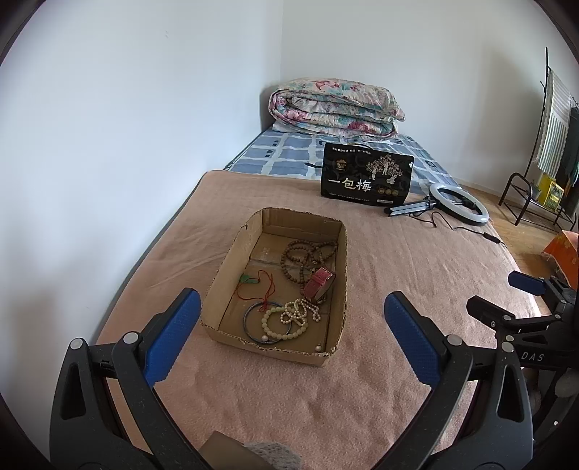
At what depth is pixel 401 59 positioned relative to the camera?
111.4 cm

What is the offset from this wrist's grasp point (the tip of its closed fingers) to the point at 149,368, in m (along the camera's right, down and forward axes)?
(-0.050, 0.015, -0.075)

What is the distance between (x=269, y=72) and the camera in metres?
1.089

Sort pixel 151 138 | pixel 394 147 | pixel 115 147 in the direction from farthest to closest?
pixel 394 147 → pixel 151 138 → pixel 115 147

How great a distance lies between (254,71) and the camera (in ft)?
2.838

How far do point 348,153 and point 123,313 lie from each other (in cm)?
58.5

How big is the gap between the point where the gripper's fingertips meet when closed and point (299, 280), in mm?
243

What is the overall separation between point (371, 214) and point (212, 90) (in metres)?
0.600

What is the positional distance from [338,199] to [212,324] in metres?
0.442

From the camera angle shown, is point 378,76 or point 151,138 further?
point 378,76

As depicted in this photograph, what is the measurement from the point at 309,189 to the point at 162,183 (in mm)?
384

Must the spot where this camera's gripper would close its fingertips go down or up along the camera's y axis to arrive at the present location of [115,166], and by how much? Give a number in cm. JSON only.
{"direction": "up", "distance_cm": 14.5}

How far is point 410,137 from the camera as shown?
146.3cm

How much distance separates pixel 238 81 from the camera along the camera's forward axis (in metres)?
0.737

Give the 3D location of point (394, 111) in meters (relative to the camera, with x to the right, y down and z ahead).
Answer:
(0.545, -0.607, 0.962)

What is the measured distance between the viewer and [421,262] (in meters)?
0.410

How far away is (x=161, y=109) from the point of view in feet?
1.255

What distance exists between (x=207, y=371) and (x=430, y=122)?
6.350 feet

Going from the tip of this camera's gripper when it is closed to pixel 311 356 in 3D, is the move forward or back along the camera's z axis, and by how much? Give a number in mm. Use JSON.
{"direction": "forward", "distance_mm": 86}

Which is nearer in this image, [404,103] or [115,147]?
[115,147]

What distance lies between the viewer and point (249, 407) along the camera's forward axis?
0.207 m

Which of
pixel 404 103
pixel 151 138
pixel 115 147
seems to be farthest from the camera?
pixel 404 103

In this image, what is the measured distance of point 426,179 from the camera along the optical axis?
788 millimetres

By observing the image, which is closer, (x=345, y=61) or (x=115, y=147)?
(x=115, y=147)

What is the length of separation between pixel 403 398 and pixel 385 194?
0.472 meters

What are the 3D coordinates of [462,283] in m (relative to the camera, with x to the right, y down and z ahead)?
(0.364, 0.117, 0.359)

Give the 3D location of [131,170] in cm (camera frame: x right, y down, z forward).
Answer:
(-30.8, -11.3, 34.4)
